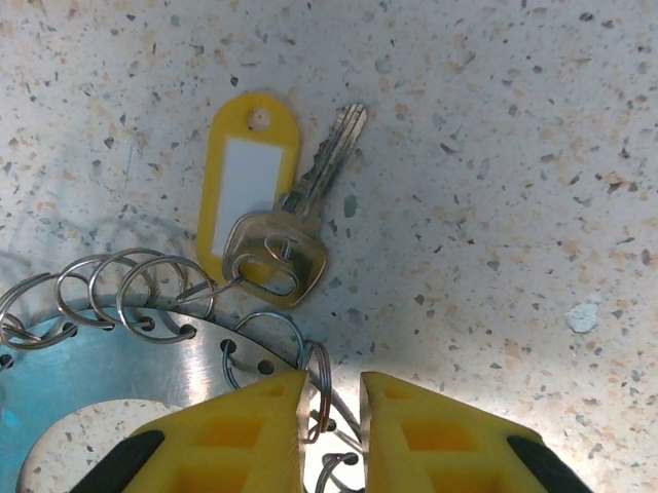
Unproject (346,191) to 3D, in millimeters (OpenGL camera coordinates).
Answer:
(4, 13, -99)

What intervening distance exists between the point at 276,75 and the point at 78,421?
114mm

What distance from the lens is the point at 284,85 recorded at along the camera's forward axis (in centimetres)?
9.6

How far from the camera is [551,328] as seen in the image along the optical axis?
0.324ft

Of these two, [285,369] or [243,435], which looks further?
[285,369]

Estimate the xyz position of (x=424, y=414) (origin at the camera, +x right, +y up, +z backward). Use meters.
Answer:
(0.017, -0.030, -0.070)

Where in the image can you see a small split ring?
[320, 385]

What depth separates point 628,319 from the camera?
0.10 metres

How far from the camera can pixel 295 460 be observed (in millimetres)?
69

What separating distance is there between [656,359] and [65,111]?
162 millimetres

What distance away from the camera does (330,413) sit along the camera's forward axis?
0.11m

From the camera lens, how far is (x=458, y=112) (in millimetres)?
93

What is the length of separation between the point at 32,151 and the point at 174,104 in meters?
0.04

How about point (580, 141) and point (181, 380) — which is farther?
point (181, 380)

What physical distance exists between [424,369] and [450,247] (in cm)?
3.3

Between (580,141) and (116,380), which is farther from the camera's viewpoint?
(116,380)

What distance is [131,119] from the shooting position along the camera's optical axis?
101mm

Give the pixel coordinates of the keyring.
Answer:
[113, 359]

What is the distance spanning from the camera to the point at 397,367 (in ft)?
0.34
